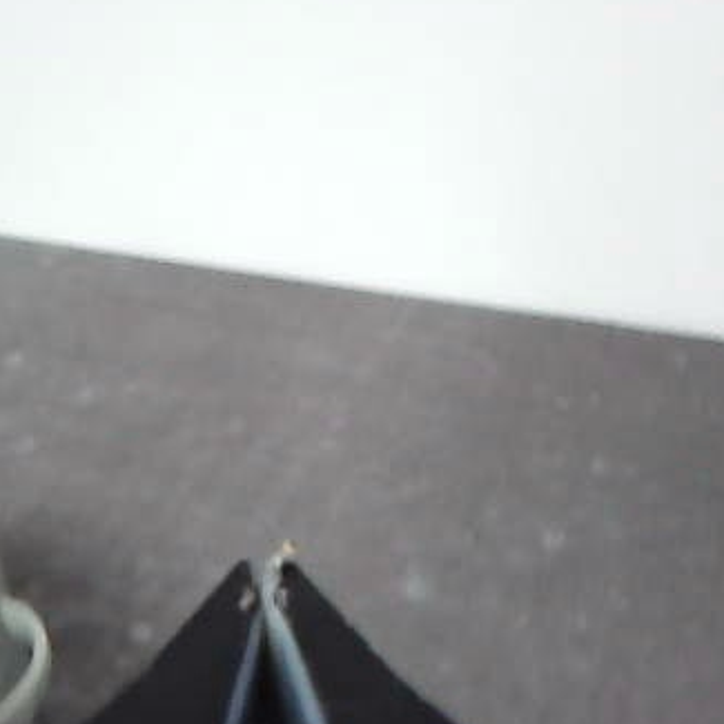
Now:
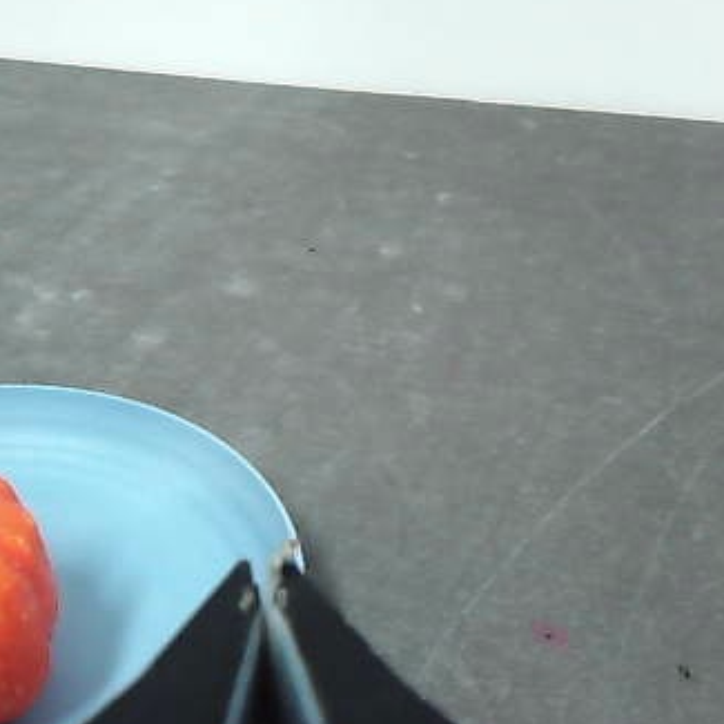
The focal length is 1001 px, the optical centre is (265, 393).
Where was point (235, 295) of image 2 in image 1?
[409, 600]
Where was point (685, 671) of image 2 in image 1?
out of view
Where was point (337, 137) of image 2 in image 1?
[492, 375]
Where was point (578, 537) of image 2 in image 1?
out of view
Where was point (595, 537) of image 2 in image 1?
out of view
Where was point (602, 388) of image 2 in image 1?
out of view
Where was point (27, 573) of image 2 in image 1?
out of view
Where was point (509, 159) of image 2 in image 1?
[660, 410]
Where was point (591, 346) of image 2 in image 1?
out of view
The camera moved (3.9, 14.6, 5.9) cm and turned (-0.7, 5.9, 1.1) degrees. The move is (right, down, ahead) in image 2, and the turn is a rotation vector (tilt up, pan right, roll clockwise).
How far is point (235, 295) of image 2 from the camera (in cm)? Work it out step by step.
Match in image 1: (409, 600)
Lens distortion: small
With the camera's turn undone = (409, 600) rotated by (0.7, -5.9, -1.1) degrees = (309, 584)
Parallax in y = 584 − 295 = 289 px
Pixels from centre = 584 − 393 = 191 px
Depth = (focal length × move down − pixels from centre × move ahead) ÷ parallax = (1001 × 14.6 − 191 × 5.9) ÷ 289 = (14614.6 − 1126.9) ÷ 289 = 13487.7 ÷ 289 = 46.7 cm
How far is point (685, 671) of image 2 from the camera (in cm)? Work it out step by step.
Match in image 1: out of view, so can't triangulate
Depth ≈ 28.2 cm
